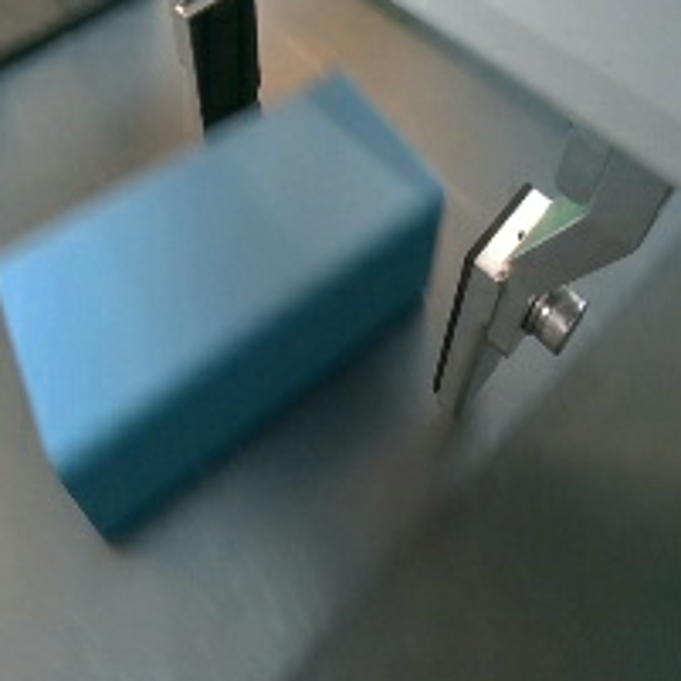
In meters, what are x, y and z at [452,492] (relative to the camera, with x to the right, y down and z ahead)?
(0.027, 0.028, 0.130)

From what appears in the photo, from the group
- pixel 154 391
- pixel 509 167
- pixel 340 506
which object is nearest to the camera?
pixel 154 391

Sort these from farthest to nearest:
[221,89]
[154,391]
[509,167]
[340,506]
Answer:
[509,167] > [221,89] > [340,506] > [154,391]

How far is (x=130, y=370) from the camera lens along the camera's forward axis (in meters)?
0.11

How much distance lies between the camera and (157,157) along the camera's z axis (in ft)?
0.60

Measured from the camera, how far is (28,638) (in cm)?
11.2

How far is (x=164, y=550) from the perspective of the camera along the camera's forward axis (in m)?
0.12

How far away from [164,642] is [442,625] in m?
0.06

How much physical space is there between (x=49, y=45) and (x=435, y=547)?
21.1 centimetres

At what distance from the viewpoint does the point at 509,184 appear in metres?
0.18

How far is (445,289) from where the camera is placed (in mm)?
158

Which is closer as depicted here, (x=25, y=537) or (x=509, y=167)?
(x=25, y=537)

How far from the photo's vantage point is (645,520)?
0.09m

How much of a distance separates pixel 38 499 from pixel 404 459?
92mm

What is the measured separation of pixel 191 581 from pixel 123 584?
16mm

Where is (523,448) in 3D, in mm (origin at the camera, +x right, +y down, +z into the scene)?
(40, 18, 118)

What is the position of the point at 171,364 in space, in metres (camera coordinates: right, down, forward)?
(-0.035, 0.004, 0.107)

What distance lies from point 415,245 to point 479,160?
0.06m

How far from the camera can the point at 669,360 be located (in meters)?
0.12

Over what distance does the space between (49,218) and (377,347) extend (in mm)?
112

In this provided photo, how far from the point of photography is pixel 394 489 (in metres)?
0.13

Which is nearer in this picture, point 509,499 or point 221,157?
point 509,499

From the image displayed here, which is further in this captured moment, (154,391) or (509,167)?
(509,167)
